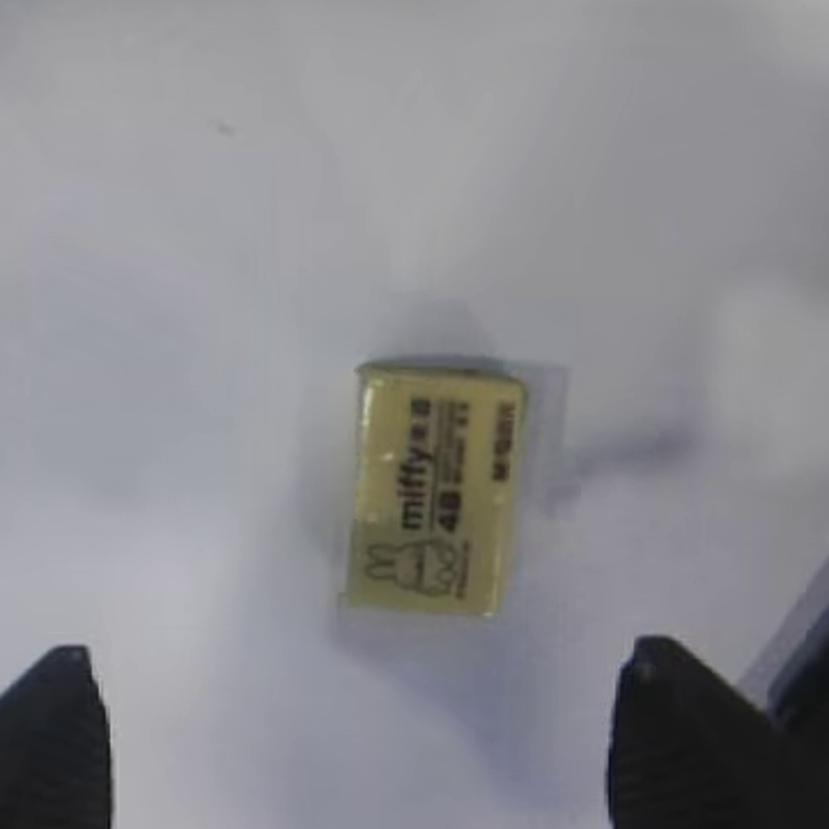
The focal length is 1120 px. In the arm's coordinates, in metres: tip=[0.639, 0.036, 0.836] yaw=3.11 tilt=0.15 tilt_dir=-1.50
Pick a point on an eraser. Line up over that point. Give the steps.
Eraser: pixel (430, 485)
Going straight down, the gripper lands at: (353, 569)
Offset right in the picture ≈ 0.011 m
Offset up in the picture ≈ 0.011 m
Picture right, in the arm's axes = (cos(yaw), sin(yaw)) = (cos(3.11), sin(3.11)) = (-1.000, 0.032)
Picture up, in the arm's axes = (-sin(yaw), cos(yaw)) = (-0.032, -1.000)
Move = offset right * picture right + offset up * picture up = 0.011 * (-1.000, 0.032) + 0.011 * (-0.032, -1.000) = (-0.011, -0.011) m
New position = tip + move = (0.639, 0.036) + (-0.011, -0.011) = (0.628, 0.025) m
Length of the move = sqrt((-0.011)^2 + (-0.011)^2) = 0.016 m
Lined up already (within 0.02 m)? 0.016 < 0.02, so yes
